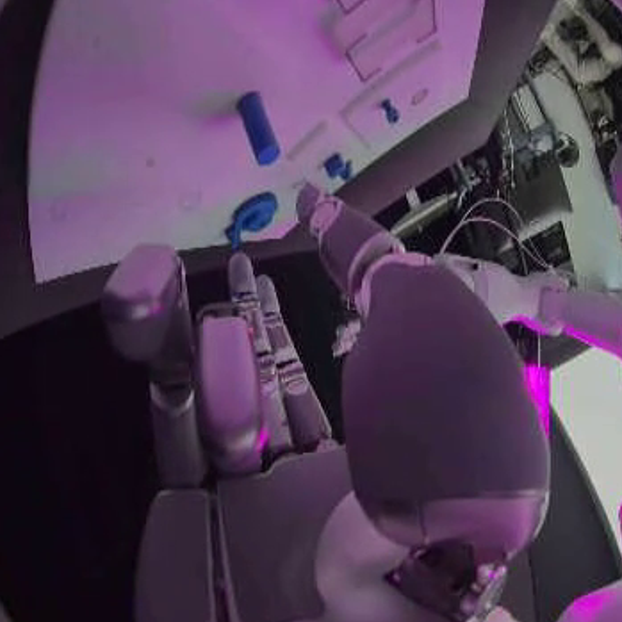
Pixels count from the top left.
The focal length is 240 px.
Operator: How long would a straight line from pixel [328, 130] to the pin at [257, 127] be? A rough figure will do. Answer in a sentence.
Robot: The distance separating pixel [328, 130] and the pin at [257, 127] is roughly 12 cm.
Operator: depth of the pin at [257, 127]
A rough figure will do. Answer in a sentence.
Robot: Looking through the camera, the pin at [257, 127] is about 13 cm away.
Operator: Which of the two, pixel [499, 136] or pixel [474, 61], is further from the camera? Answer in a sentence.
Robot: Out of pixel [499, 136] and pixel [474, 61], the one further from the camera is pixel [499, 136].
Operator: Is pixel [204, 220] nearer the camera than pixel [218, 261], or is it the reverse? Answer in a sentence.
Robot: Comparing pixel [204, 220] and pixel [218, 261], the smaller distance from the camera belongs to pixel [204, 220].
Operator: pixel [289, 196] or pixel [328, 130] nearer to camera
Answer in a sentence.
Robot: The nearer to the camera, of pixel [289, 196] and pixel [328, 130], is pixel [328, 130].
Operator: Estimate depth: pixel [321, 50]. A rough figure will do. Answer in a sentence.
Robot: In camera coordinates, pixel [321, 50] has a depth of 13 cm.
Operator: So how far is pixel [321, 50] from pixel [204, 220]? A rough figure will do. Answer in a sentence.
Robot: Pixel [204, 220] lies at a distance from pixel [321, 50] of about 19 cm.
